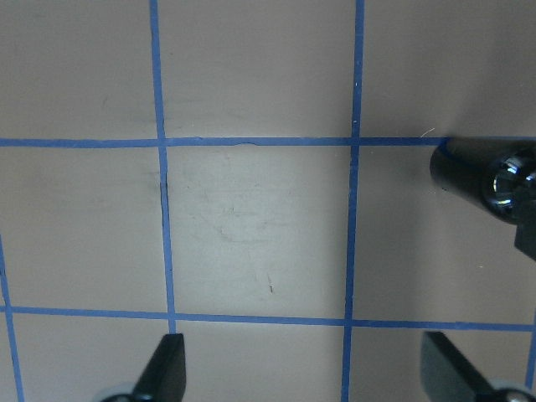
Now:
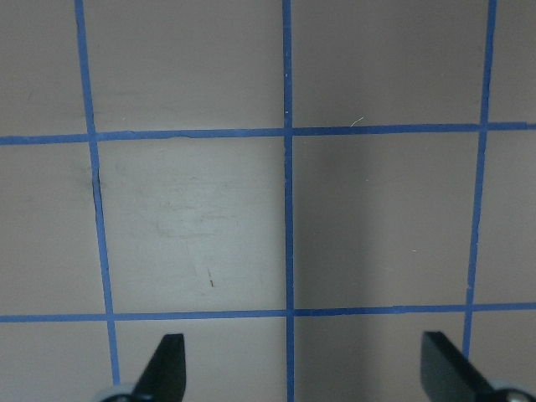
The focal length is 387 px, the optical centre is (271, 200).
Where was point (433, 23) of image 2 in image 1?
[515, 30]
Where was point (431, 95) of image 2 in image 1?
[509, 106]
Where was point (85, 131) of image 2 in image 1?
[155, 137]
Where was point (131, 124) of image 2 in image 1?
[200, 130]
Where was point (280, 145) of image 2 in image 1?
[346, 154]
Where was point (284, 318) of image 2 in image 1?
[342, 328]
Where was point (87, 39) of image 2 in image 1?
[160, 47]
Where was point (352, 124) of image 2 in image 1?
[422, 134]
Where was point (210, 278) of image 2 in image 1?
[270, 284]
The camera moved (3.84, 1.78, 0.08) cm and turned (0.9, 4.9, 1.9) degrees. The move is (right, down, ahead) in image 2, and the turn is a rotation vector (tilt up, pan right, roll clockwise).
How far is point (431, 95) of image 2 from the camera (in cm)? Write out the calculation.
In image 1: (509, 106)
Lens distortion: small
Corrected for the turn = (509, 106) rotated by (-0.9, -4.9, -1.9) degrees = (462, 110)
Shift in x = 462 - 431 = 31 px
Pixels from centre = 462 - 271 = 191 px
Depth = (focal length · move right - pixels from centre · move ahead) / shift = (387 · 3.84 - 191 · 0.08) / 31 = (1486.08 - 15.28) / 31 = 1470.8 / 31 = 47.4 cm
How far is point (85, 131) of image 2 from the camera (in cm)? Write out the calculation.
In image 1: (155, 137)
Lens distortion: small
Corrected for the turn = (155, 137) rotated by (-0.9, -4.9, -1.9) degrees = (116, 146)
Shift in x = 116 - 85 = 31 px
Pixels from centre = 116 - 271 = -155 px
Depth = (focal length · move right - pixels from centre · move ahead) / shift = (387 · 3.84 - (-155) · 0.08) / 31 = (1486.08 - (-12.4)) / 31 = 1498.48 / 31 = 48.3 cm
